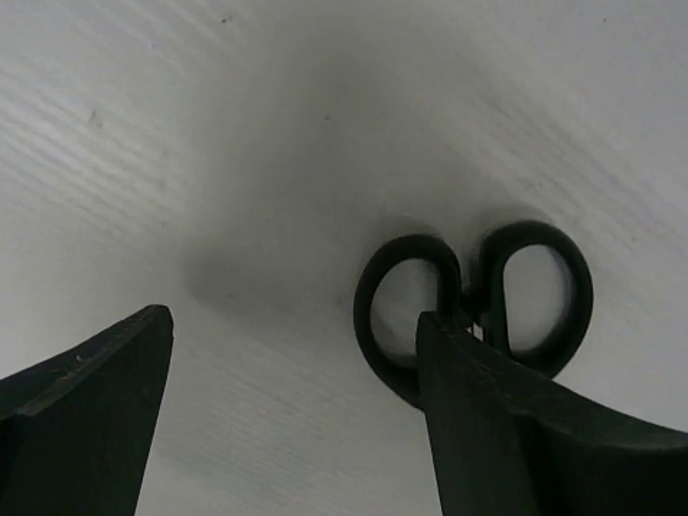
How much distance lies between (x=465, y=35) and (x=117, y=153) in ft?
0.291

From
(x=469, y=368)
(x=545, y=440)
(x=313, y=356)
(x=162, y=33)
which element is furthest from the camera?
(x=313, y=356)

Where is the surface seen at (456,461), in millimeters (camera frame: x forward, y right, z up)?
(106, 21, -38)

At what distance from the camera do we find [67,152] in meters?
0.138

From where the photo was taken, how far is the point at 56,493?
8.3cm

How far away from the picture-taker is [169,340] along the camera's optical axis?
0.146 metres

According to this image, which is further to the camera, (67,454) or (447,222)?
(447,222)

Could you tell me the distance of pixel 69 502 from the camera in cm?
8.7

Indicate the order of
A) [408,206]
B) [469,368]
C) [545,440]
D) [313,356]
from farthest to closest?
[313,356]
[408,206]
[469,368]
[545,440]

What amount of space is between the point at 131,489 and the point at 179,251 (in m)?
0.062

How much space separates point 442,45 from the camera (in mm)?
130

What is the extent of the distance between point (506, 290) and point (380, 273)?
0.037m

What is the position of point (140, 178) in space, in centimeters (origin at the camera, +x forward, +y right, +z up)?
(14.2, -5.2, 2.1)

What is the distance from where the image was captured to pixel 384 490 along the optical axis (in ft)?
0.648

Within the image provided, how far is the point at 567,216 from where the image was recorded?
5.95 inches

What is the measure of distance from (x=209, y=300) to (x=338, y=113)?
0.210 feet

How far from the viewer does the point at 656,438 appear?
0.218 feet

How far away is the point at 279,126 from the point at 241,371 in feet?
0.251

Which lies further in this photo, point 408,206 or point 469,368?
point 408,206

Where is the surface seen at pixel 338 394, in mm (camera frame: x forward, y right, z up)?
(177, -2, -43)

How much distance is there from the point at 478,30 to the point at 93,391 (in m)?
0.111

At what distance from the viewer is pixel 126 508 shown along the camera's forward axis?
0.375 feet

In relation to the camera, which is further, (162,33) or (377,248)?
(377,248)
